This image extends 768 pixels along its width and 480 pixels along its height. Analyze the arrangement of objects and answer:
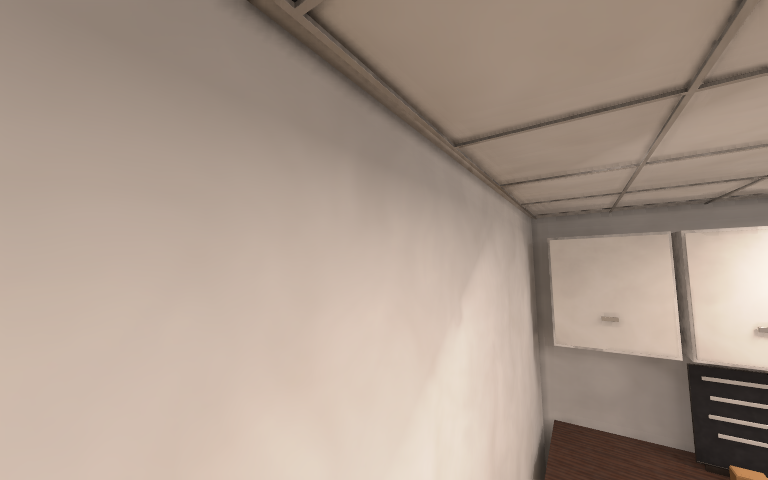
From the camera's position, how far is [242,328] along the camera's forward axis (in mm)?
394

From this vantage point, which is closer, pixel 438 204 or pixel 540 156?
pixel 438 204

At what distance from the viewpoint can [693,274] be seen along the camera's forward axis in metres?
1.941

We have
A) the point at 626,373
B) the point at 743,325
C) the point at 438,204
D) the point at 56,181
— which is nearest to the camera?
the point at 56,181

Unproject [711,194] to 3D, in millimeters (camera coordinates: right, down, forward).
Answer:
(2105, -292, 1911)

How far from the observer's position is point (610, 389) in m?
2.488

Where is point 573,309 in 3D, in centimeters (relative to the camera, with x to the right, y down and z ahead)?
(146.2, 53.6, 229.4)

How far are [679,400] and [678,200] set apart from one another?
1516 mm

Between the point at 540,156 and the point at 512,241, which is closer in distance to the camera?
the point at 540,156

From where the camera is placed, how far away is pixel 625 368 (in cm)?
244.1

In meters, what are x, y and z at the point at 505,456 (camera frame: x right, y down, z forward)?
(0.617, 1.100, 1.511)

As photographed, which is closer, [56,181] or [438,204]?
[56,181]

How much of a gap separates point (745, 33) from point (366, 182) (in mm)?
717

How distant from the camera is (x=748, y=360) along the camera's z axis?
1794 mm

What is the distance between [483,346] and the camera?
1.304 metres

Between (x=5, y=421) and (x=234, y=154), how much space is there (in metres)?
0.319

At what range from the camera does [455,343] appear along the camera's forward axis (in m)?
1.028

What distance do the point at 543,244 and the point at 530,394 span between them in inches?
52.01

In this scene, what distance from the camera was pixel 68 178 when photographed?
26.7cm

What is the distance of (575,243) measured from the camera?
7.567 feet

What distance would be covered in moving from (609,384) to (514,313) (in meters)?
1.401

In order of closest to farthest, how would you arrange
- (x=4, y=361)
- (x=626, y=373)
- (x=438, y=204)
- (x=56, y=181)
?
1. (x=4, y=361)
2. (x=56, y=181)
3. (x=438, y=204)
4. (x=626, y=373)

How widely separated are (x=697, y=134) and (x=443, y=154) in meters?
0.796
